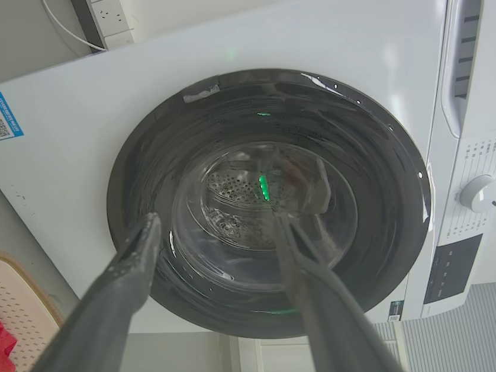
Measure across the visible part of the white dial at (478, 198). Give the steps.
Actual span ~ 5.6 cm
Endpoints: (472, 210), (491, 177)
Span in the image = sqrt((491 - 472)**2 + (210 - 177)**2) = 38 px
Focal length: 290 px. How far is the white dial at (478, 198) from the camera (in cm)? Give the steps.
Distance = focal length * actual span / span in the image = 290 * 5.6 / 38 = 42.7 cm
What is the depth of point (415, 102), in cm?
37.3
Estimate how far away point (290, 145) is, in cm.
40.0
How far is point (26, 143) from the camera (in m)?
0.468
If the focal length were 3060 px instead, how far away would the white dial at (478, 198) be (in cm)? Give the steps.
Distance = focal length * actual span / span in the image = 3060 * 5.6 / 38 = 450.9 cm
